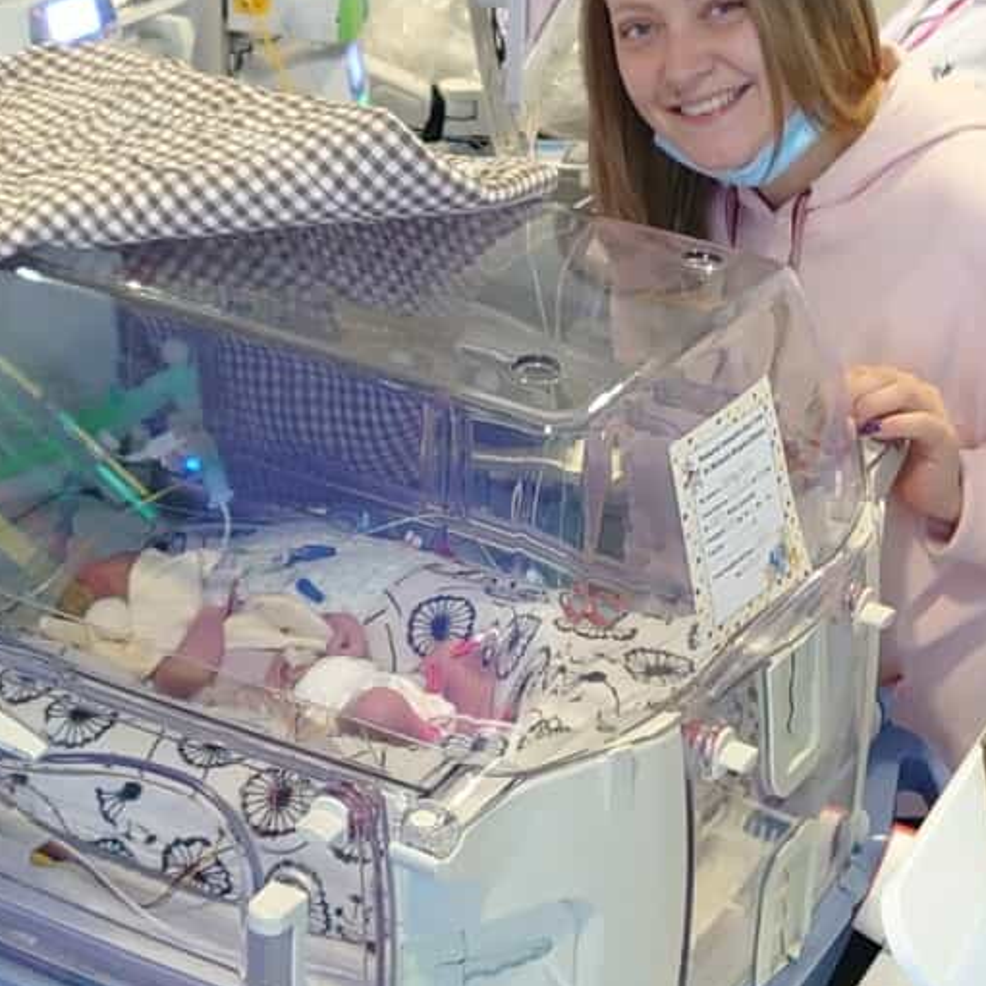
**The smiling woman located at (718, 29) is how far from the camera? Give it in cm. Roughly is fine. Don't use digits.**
Two hundred forty-two centimetres

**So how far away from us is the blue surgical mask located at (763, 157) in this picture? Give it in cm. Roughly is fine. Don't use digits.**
Two hundred forty-five centimetres

